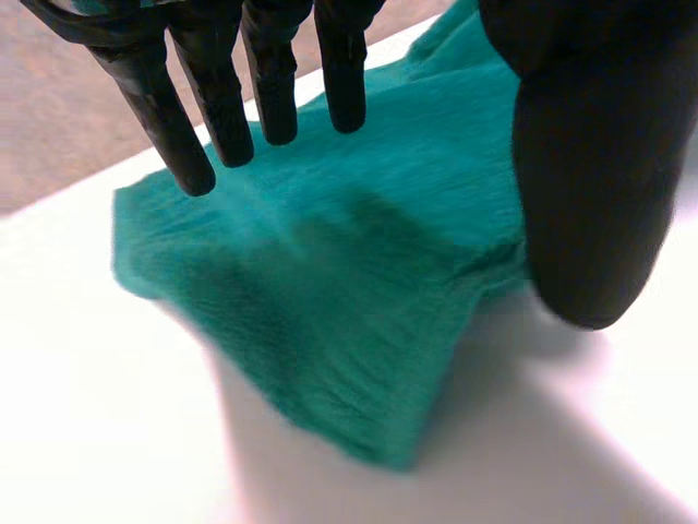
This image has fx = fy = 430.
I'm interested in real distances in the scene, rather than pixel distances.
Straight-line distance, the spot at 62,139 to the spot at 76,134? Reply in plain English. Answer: The vector from the spot at 62,139 to the spot at 76,134 has a length of 19 mm.
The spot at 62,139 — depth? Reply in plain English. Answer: The camera depth at the spot at 62,139 is 601 mm.
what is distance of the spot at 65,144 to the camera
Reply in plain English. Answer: The z-distance from the camera to the spot at 65,144 is 605 mm.
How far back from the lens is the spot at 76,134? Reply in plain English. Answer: The z-distance from the camera to the spot at 76,134 is 606 mm.
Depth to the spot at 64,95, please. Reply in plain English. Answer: The photo places the spot at 64,95 at a depth of 582 mm.
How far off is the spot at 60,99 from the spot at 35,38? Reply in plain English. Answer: The spot at 35,38 and the spot at 60,99 sit about 74 mm from each other.
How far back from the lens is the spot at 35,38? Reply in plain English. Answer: The estimated depth of the spot at 35,38 from the camera is 547 mm.
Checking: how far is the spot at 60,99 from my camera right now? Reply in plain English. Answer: Relative to the camera, the spot at 60,99 sits at a depth of 582 mm.
